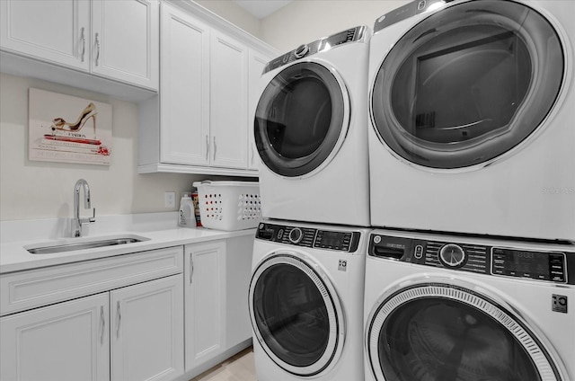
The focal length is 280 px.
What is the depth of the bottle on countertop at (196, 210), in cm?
231.8
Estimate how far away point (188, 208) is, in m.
2.301
